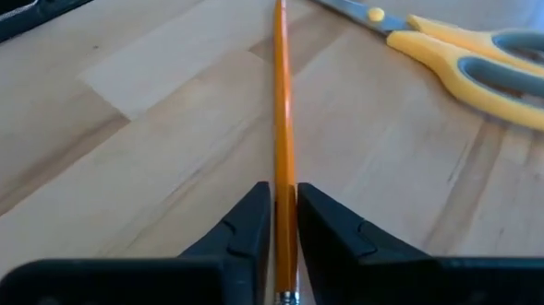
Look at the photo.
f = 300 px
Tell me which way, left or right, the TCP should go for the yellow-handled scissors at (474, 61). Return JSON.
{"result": "right"}
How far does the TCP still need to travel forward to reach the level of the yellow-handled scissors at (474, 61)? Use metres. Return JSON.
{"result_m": 0.044}
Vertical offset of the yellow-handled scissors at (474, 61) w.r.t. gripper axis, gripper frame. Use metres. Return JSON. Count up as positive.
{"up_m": 0.044}
